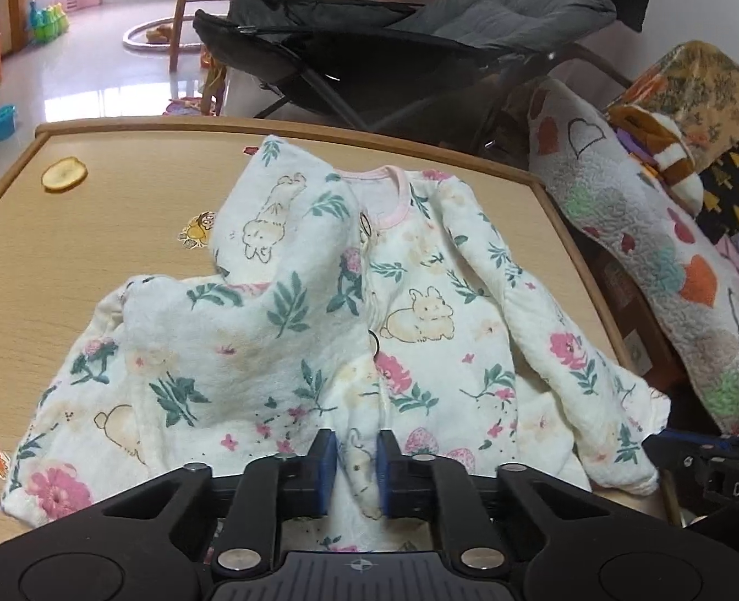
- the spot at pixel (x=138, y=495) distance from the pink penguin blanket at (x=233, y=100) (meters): Not in this picture
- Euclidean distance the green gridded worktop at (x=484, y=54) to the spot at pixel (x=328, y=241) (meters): Green gridded worktop not found
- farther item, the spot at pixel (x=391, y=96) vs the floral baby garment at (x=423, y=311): spot at pixel (x=391, y=96)
